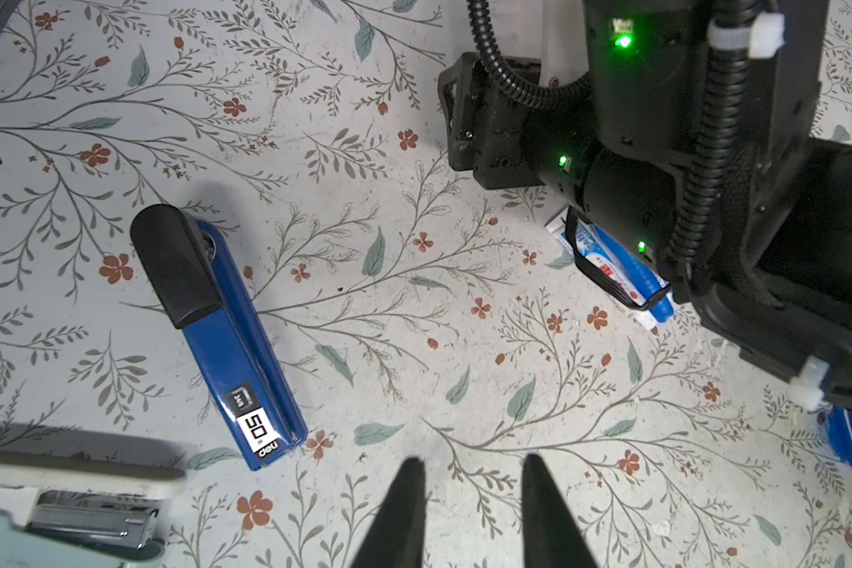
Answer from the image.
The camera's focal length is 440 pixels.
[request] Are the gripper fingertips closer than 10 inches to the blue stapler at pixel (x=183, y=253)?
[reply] yes
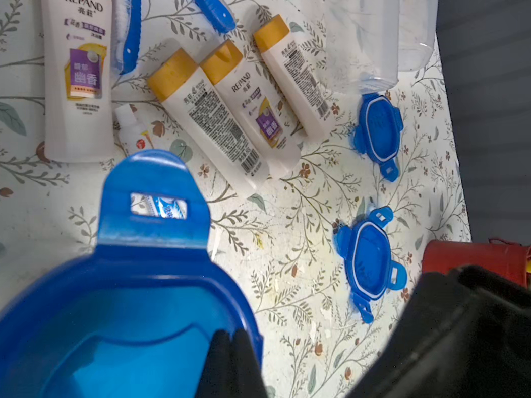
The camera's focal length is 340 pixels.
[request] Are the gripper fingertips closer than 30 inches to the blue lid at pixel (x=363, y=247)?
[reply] yes
